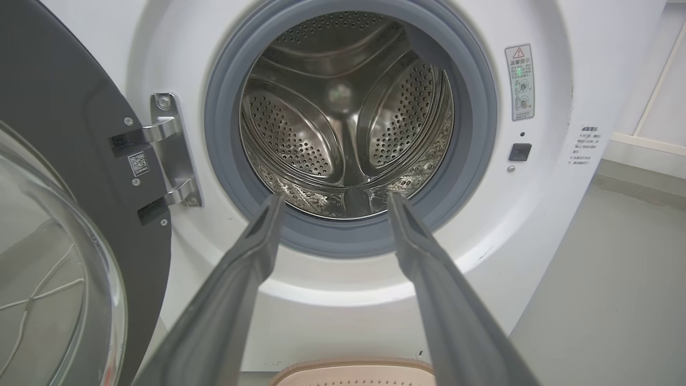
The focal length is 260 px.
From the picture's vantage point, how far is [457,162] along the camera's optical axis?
0.353 m

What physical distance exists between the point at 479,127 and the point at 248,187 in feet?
0.986

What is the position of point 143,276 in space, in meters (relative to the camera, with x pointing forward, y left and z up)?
(0.278, 0.211, -0.097)

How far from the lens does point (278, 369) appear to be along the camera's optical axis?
0.517m

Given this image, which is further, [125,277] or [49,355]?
[125,277]

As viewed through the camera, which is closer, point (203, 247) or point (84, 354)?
point (84, 354)

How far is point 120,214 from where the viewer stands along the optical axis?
0.247m

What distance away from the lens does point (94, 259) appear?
175 mm

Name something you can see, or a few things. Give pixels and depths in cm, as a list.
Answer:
- grey seal (343, 238): 40.5 cm
- drum (343, 108): 67.1 cm

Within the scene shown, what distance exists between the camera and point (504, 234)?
0.368 m

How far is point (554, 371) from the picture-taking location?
1.771ft

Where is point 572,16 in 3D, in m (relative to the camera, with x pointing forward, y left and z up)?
(0.239, -0.221, 0.163)

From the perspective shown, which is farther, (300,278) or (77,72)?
(300,278)

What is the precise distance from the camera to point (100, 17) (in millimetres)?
235

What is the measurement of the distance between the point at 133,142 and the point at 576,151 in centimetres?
48.8

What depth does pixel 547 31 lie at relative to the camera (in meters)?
0.257

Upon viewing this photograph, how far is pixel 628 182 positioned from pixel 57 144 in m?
1.826

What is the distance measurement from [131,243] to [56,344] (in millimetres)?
97
